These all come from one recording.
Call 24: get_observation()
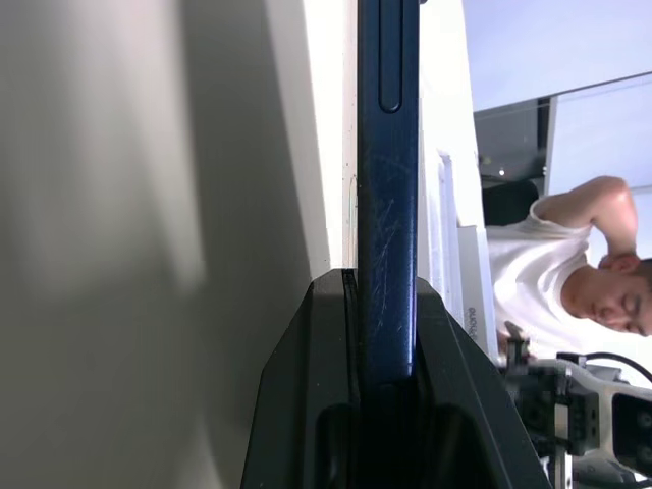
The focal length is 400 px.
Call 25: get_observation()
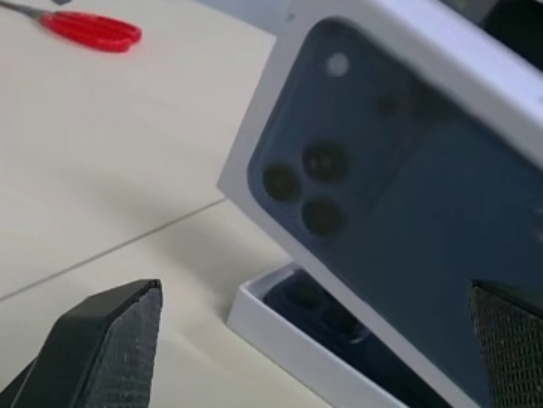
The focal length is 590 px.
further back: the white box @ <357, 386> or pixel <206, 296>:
pixel <206, 296>
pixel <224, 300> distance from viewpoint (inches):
10.8
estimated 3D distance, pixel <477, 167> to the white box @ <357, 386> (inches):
3.9
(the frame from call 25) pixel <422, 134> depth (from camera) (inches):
7.1
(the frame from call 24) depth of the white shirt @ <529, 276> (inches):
36.8
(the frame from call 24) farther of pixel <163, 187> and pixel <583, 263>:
pixel <583, 263>
